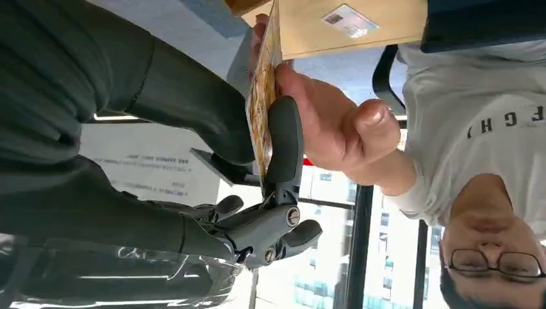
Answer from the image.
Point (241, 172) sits 122.2 centimeters from the camera.
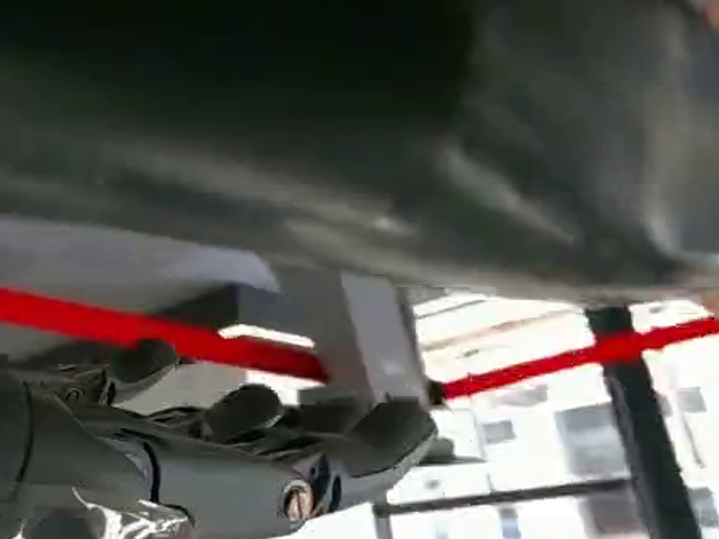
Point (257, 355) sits 118.5 centimeters from the camera.
